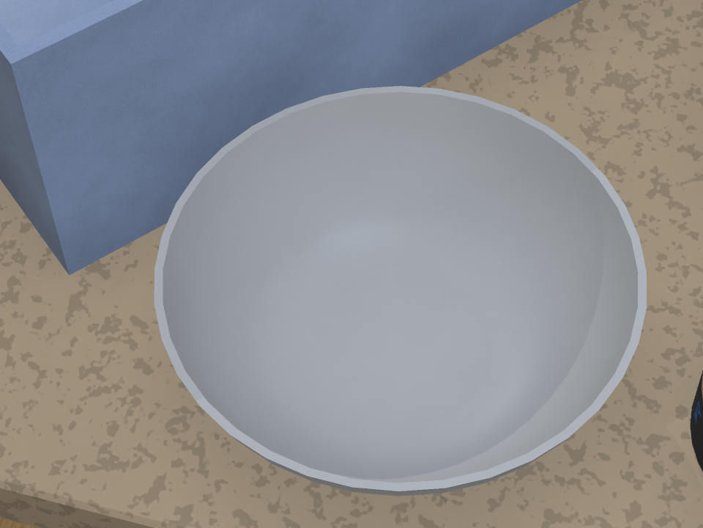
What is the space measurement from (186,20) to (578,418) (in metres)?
0.192

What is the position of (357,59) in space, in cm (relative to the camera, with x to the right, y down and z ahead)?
(0.2, -8.1, 64.6)

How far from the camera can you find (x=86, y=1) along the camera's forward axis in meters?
0.714

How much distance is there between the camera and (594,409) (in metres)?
0.535

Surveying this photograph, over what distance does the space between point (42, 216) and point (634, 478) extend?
24.1 centimetres

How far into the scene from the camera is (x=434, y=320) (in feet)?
2.010

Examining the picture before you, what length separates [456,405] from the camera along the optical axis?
0.591m

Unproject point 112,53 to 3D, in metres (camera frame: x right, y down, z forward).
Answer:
(-0.082, -0.072, 0.560)

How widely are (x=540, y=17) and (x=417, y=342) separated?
0.175 metres

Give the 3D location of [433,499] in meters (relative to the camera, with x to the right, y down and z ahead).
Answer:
(0.029, 0.083, 0.574)

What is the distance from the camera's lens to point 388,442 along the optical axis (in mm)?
581

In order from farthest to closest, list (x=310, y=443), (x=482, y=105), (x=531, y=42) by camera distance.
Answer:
(x=531, y=42)
(x=482, y=105)
(x=310, y=443)

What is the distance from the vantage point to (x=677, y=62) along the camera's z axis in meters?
0.691

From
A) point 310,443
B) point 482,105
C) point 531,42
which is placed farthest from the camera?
point 531,42

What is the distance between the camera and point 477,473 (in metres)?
0.522

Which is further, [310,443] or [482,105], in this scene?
[482,105]

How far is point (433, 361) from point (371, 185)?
0.076 metres

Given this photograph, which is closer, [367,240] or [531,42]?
[367,240]

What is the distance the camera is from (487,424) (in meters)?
0.584

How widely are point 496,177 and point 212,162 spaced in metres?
0.109

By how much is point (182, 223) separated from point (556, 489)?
0.163 metres

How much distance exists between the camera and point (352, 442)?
581 mm
